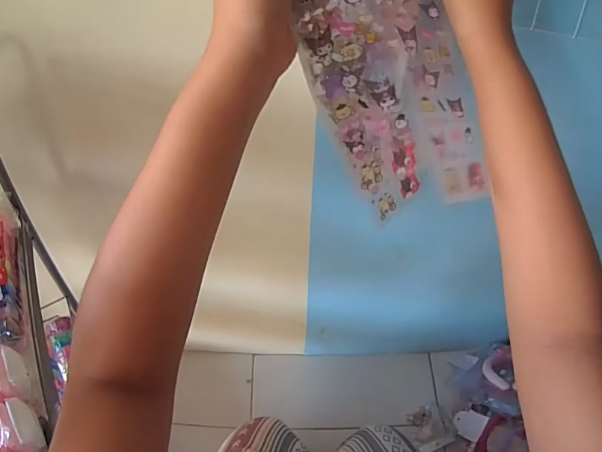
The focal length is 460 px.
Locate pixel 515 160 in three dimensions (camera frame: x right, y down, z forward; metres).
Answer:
(0.146, -0.044, 0.288)

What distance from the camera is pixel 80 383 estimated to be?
0.266m

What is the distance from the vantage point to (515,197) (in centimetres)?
29.4

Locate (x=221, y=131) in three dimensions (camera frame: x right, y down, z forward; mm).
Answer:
(-46, -53, 255)

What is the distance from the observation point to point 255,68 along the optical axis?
249 millimetres

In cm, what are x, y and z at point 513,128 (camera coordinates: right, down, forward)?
(14.3, -6.6, 28.4)

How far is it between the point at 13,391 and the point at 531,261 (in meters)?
0.466

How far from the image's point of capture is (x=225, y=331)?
94.0 centimetres

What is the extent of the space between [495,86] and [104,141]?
1.588ft

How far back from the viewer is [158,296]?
10.44 inches

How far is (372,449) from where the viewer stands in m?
0.699

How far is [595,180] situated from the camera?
607 mm

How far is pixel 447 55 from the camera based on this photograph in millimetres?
312

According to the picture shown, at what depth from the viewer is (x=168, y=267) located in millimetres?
264
